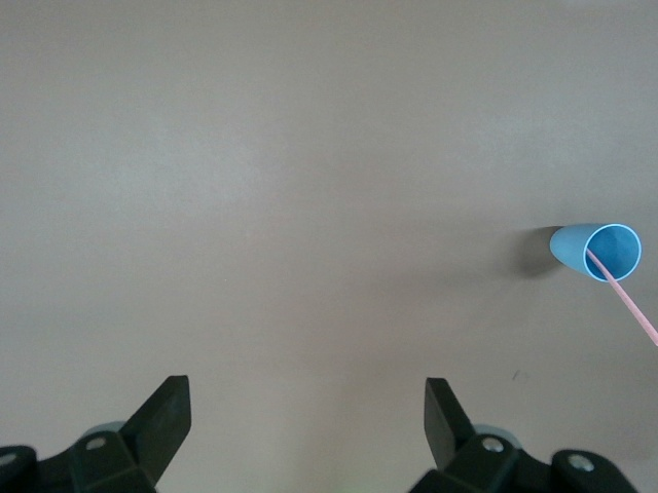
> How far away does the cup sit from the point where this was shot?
58.7 centimetres
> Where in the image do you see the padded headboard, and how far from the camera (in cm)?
I can't see the padded headboard here.
